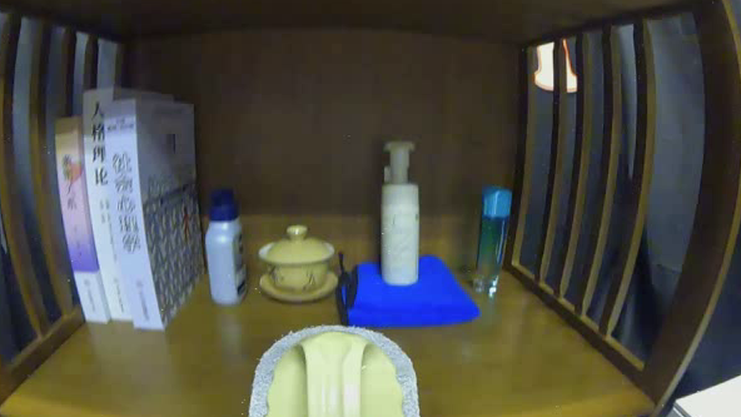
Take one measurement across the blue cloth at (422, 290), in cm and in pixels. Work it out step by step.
Actual span: about 12.1 cm
Endpoints: (356, 292), (465, 289)
Span in the image = sqrt((465 - 356)^2 + (292 - 289)^2) = 109 px
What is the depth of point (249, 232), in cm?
53.2
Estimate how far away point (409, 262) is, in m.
0.46
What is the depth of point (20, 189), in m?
0.27
